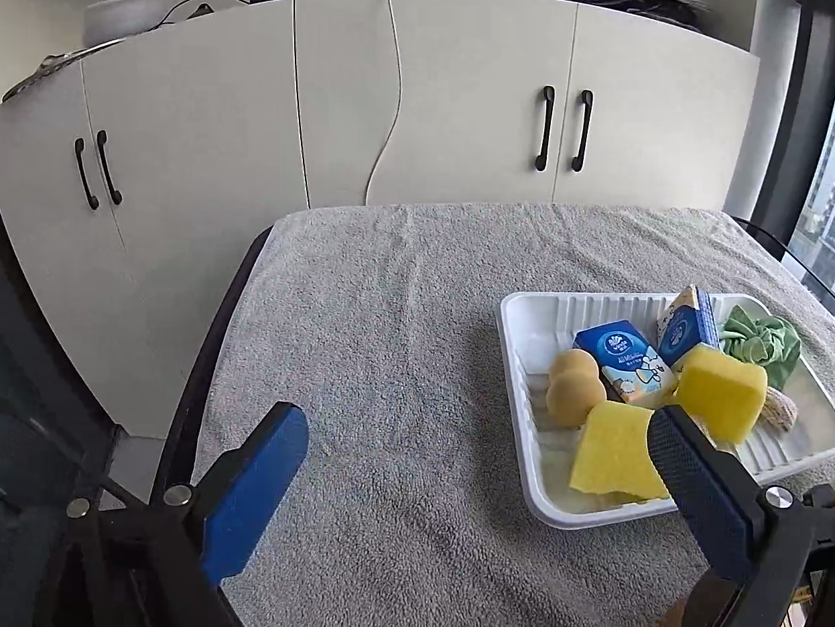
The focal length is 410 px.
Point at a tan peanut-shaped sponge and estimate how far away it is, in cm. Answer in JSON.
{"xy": [572, 388], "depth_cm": 25.4}
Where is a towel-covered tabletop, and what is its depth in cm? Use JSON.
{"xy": [378, 330], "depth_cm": 33.4}
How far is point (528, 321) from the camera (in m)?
0.334
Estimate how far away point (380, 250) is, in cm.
43.1
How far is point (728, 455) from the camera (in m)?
0.077
